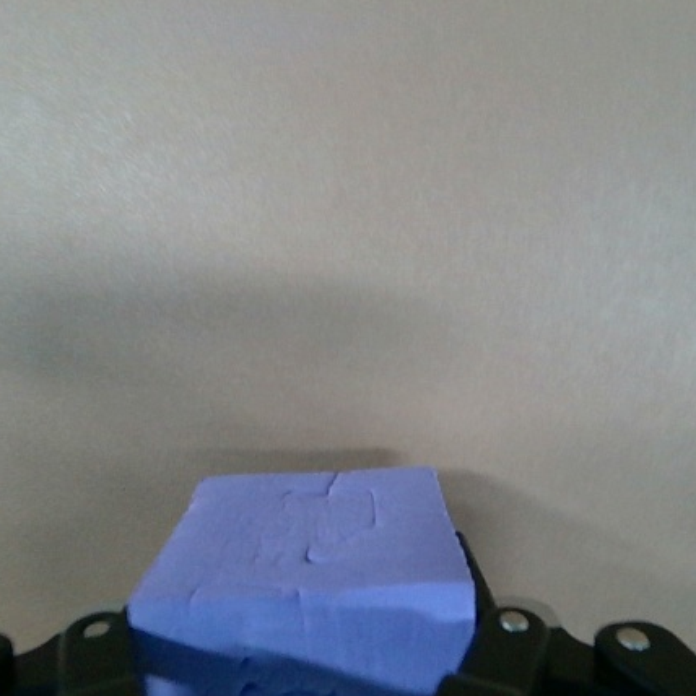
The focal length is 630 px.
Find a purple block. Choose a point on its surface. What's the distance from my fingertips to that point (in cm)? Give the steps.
Where the fingertips would meet: at (322, 556), depth ≈ 16.4 cm
Purple block: at (300, 594), depth ≈ 11.2 cm
Forward = object depth − fingertip depth = 11.2 − 16.4 = -5.2 cm
Right of the fingertips ≈ -0.1 cm
Down from the fingertips ≈ -1.2 cm
Straight-line distance = √(forward² + right² + down²) = √((-5.2)² + (-0.1)² + (-1.2)²) = 5.3 cm
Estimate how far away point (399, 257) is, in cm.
18.4
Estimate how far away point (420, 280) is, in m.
0.183
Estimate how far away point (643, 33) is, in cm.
17.2
